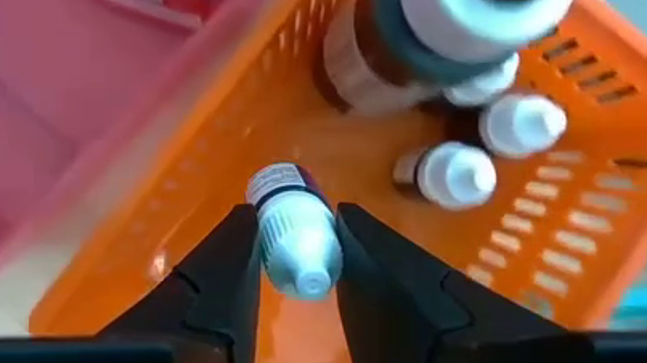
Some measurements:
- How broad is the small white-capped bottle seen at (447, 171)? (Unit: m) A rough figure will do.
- 0.02 meters
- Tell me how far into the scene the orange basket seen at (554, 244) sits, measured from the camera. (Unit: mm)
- 154 millimeters
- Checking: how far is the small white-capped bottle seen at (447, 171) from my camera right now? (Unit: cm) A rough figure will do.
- 15 centimeters
